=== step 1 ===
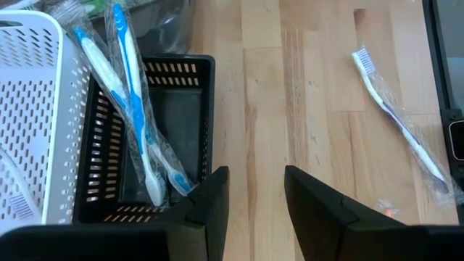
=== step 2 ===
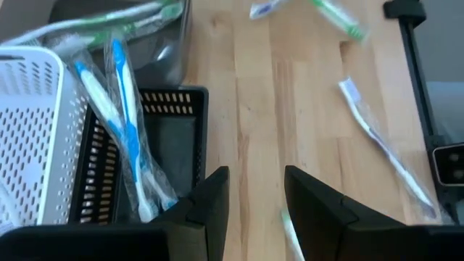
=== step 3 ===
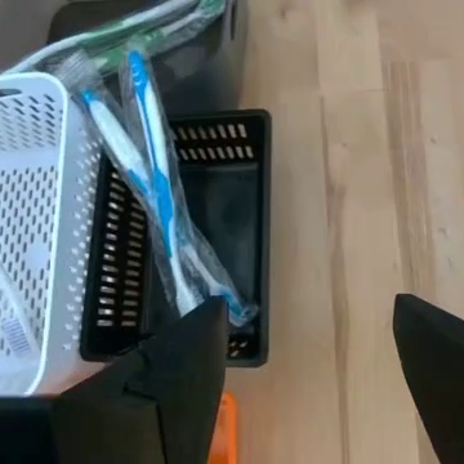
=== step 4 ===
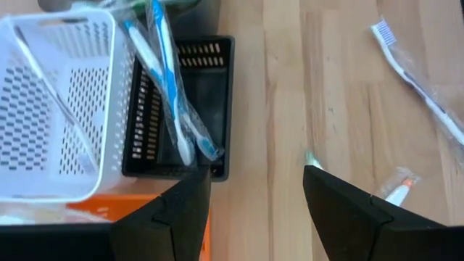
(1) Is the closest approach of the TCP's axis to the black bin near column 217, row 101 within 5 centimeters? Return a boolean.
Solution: True
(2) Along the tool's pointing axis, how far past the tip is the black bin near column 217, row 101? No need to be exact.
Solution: 19 centimeters.
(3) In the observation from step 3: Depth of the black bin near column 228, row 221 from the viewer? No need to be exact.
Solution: 30 centimeters.
